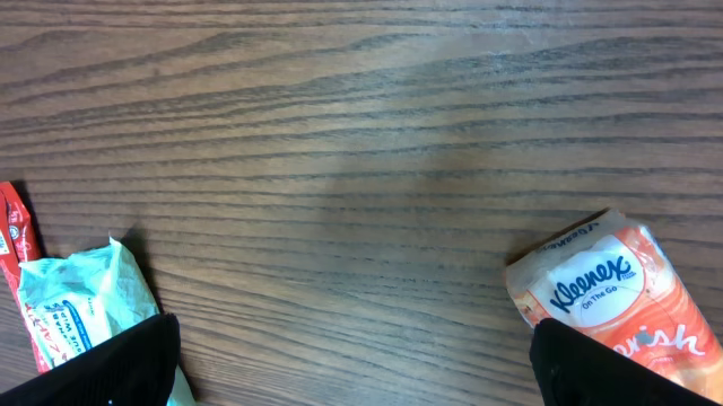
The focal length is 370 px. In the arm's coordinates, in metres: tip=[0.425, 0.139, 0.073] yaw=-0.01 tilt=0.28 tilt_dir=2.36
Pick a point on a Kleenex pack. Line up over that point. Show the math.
Kleenex pack: pixel (616, 294)
Spot straight below the gripper: (393, 238)
Gap right in the picture ≈ 0.081 m
Gap up in the picture ≈ -0.005 m
Picture right, in the arm's axes = (cos(yaw), sin(yaw)) = (cos(-0.01), sin(-0.01)) = (1.000, -0.010)
Picture up, in the arm's axes = (-sin(yaw), cos(yaw)) = (0.010, 1.000)
Move = gap right × picture right + gap up × picture up = 0.081 × (1.000, -0.010) + (-0.005) × (0.010, 1.000) = (0.081, -0.006) m
Target = tip + move = (0.425, 0.139) + (0.081, -0.006) = (0.506, 0.133) m
Distance to move = √(0.081² + (-0.006)²) = 0.081 m
Lined up before the move (within 0.02 m)? 0.081 ≥ 0.02, so no
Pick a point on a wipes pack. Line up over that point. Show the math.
Wipes pack: pixel (79, 305)
Spot straight below the gripper: (393, 238)
Gap right in the picture ≈ -0.159 m
Gap up in the picture ≈ -0.041 m
Picture right, in the arm's axes = (cos(yaw), sin(yaw)) = (cos(-0.01), sin(-0.01)) = (1.000, -0.010)
Picture up, in the arm's axes = (-sin(yaw), cos(yaw)) = (0.010, 1.000)
Move = gap right × picture right + gap up × picture up = -0.159 × (1.000, -0.010) + (-0.041) × (0.010, 1.000) = (-0.159, -0.039) m
Target = tip + move = (0.425, 0.139) + (-0.159, -0.039) = (0.266, 0.100) m
Distance to move = √((-0.159)² + (-0.039)²) = 0.164 m
Lined up before the move (within 0.02 m)? 0.164 ≥ 0.02, so no
